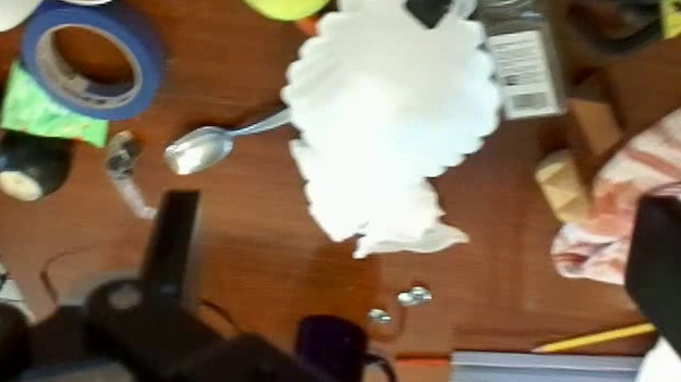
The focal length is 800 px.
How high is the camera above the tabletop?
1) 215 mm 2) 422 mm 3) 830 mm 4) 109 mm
2
